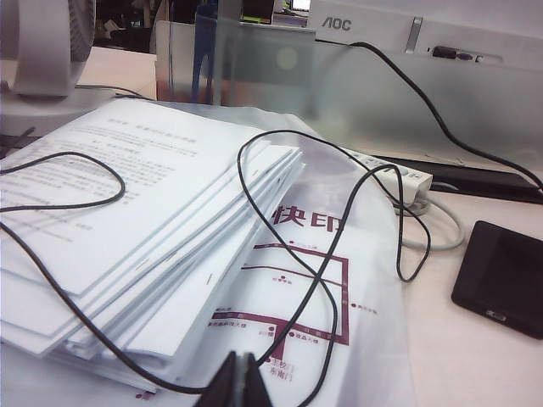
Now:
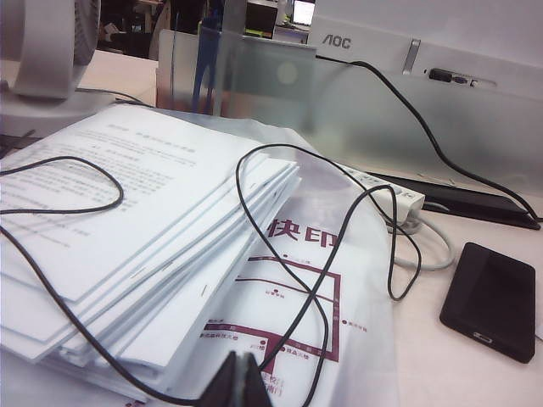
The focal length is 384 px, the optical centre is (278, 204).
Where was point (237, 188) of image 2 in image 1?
[239, 176]
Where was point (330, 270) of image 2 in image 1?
[336, 255]
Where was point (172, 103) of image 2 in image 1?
[172, 94]
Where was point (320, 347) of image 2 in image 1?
[329, 331]
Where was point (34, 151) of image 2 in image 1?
[35, 149]
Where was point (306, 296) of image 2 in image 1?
[312, 281]
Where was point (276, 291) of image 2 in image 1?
[283, 277]
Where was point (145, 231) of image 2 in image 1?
[148, 222]
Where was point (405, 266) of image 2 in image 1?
[413, 247]
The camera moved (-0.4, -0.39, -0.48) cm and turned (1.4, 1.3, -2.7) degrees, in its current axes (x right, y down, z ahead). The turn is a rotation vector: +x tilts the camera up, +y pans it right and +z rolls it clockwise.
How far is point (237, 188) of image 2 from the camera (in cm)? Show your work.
In image 1: (239, 176)
Lens distortion: small
Without the rotation = (239, 176) rotated by (-1.4, -1.3, 2.7) degrees = (231, 183)
Shift in x = 231 − 237 = -6 px, too small to triangulate
Estimated depth ≈ 35.3 cm
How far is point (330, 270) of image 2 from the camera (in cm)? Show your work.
In image 1: (336, 255)
Lens distortion: small
Without the rotation = (336, 255) rotated by (-1.4, -1.3, 2.7) degrees = (325, 267)
Shift in x = 325 − 330 = -5 px, too small to triangulate
Estimated depth ≈ 35.2 cm
